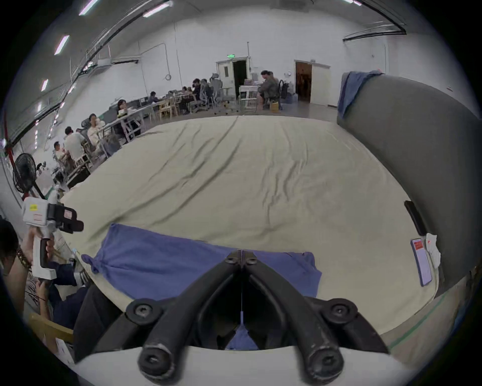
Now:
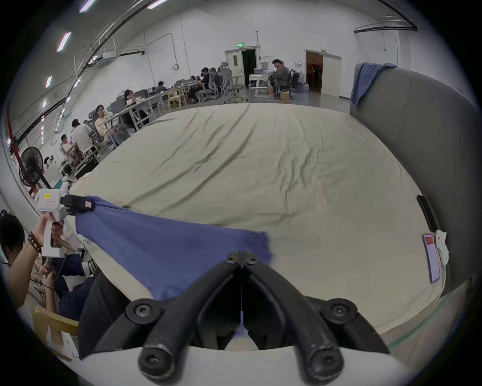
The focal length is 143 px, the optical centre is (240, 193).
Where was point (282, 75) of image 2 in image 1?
[270, 87]
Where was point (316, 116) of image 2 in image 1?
[303, 127]
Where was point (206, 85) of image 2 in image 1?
[197, 96]
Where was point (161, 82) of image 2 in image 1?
[153, 92]
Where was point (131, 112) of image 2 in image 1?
[122, 123]
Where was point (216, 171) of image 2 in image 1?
[202, 187]
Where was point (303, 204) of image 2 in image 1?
[285, 218]
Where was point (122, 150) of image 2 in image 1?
[112, 162]
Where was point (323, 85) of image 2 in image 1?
[312, 94]
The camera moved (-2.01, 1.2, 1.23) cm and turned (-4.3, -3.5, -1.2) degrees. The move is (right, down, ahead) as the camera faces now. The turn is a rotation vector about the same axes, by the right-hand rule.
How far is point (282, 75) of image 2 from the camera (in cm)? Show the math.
Same point in image 1: (270, 87)
Lens distortion: too large to triangulate
Depth: about 289.1 cm
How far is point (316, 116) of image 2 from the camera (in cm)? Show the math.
Same point in image 1: (303, 127)
Lens distortion: too large to triangulate
Depth: about 80.6 cm
